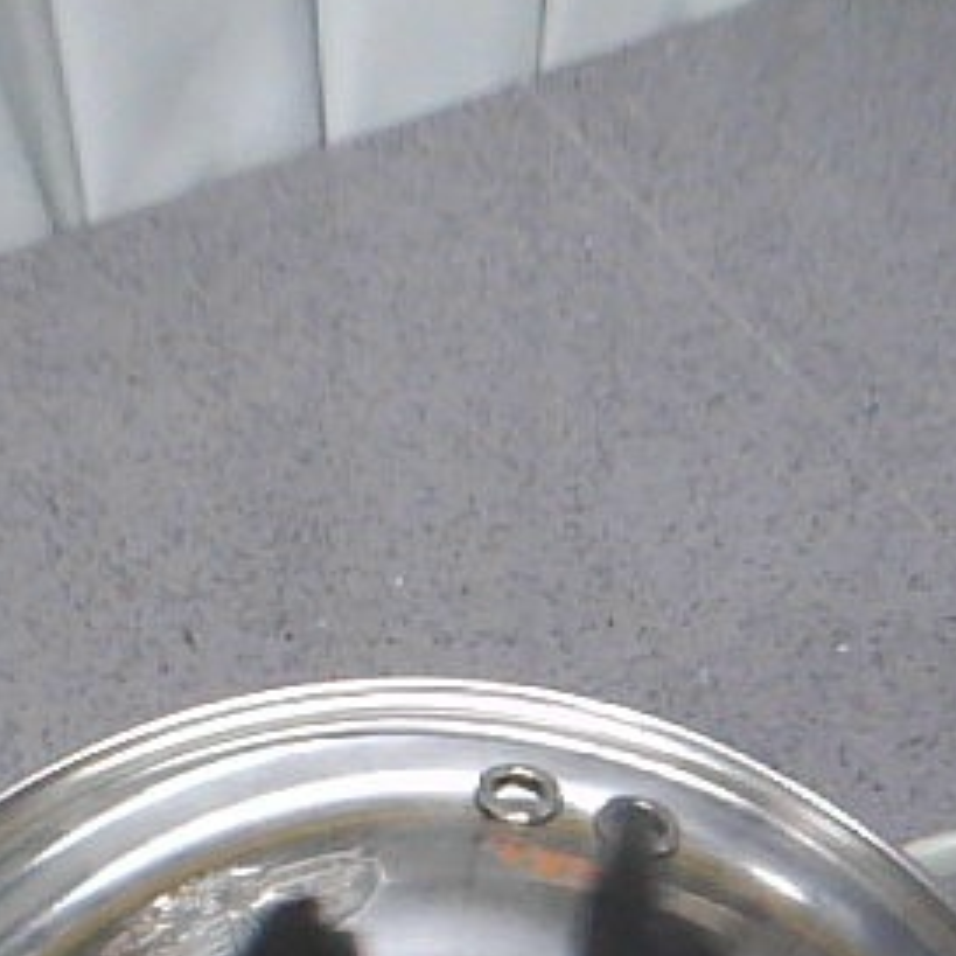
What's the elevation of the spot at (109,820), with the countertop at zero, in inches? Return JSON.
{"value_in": 5.5}
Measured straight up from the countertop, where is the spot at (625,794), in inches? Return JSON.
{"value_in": 5.3}
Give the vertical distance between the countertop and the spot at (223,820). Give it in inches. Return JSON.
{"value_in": 5.1}
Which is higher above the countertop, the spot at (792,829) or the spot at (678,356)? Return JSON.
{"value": "spot at (792,829)"}
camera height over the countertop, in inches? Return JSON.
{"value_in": 16.1}
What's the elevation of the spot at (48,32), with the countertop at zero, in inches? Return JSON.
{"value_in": 3.2}
